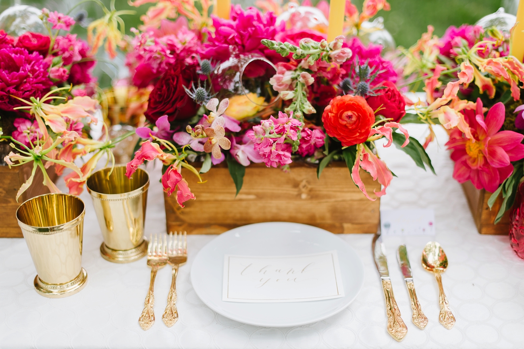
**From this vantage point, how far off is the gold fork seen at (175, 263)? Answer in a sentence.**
The depth is 92.9cm.

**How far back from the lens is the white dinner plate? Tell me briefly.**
Roughly 96.1cm.

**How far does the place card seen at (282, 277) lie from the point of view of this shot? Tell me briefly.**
Estimated at 90.3cm.

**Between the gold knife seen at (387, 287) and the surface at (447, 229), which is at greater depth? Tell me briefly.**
Farther: the surface at (447, 229)

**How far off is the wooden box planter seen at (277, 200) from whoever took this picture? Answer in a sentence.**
It's 99.3cm away.

